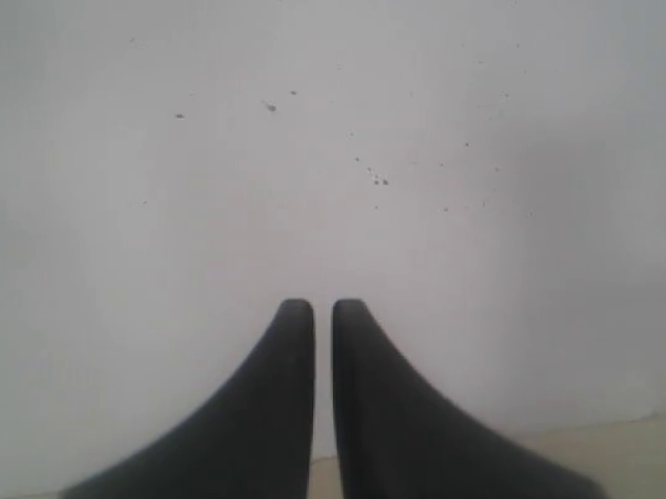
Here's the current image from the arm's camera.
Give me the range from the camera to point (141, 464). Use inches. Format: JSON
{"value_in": 2.6}

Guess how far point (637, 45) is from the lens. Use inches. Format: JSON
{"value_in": 23.4}

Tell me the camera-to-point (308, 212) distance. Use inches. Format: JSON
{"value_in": 25.1}

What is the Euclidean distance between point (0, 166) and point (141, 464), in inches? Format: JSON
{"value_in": 24.7}

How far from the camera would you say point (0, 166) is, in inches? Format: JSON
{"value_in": 23.7}

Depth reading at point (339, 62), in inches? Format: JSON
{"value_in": 23.1}

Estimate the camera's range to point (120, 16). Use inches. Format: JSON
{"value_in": 21.9}

